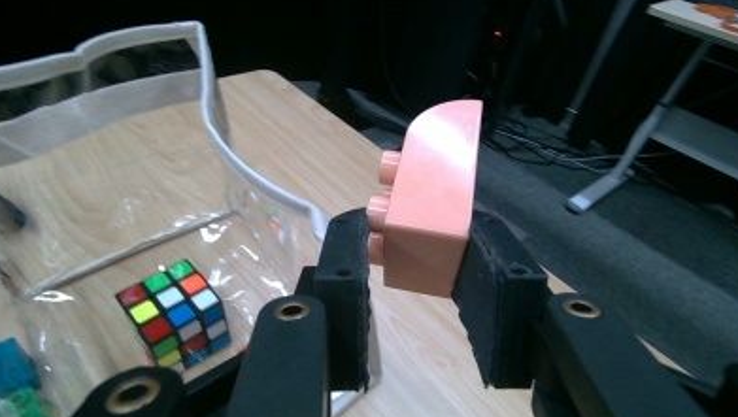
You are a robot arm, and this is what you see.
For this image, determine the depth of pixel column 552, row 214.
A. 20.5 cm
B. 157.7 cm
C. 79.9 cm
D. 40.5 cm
B
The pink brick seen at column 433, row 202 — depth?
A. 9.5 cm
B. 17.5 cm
A
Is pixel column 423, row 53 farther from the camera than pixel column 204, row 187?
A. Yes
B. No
A
